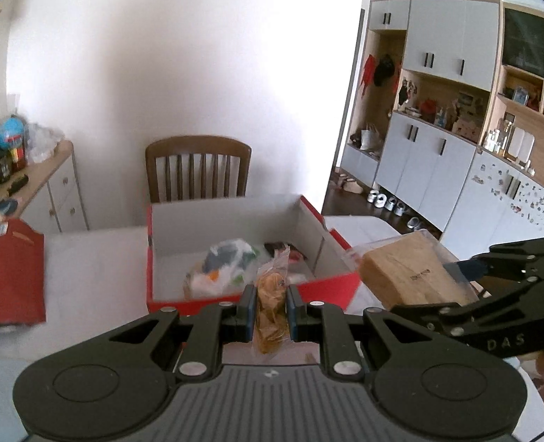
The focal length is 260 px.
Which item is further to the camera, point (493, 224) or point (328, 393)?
point (493, 224)

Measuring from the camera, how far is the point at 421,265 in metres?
0.18

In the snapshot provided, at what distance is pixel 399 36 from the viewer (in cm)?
207.1

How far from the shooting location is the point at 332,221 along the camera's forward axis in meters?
0.64

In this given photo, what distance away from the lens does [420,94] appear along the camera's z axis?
7.111ft

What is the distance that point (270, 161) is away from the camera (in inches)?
49.31

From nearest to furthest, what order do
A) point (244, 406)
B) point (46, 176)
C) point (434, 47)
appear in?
point (244, 406)
point (46, 176)
point (434, 47)

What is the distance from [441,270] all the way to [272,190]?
118.8cm

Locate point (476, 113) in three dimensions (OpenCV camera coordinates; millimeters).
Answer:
(1780, -949, 1625)

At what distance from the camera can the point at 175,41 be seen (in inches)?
31.48

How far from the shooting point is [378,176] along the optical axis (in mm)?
2592

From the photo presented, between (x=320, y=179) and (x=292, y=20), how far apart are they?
847mm

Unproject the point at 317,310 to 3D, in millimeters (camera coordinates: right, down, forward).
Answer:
(18, 36, 100)

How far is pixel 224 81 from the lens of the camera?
38.14 inches

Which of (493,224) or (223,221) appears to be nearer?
(223,221)

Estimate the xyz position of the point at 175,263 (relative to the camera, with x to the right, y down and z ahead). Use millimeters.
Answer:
(-170, 74, 440)

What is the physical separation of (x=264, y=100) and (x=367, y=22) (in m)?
2.34

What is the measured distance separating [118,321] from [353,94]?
3.09 m

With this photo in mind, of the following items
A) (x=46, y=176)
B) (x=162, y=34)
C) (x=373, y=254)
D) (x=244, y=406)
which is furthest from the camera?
(x=162, y=34)

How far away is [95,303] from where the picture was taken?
329mm

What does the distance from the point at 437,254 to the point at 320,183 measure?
1273mm

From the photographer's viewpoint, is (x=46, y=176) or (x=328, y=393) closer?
(x=328, y=393)

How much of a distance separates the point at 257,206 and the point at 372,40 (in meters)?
3.02
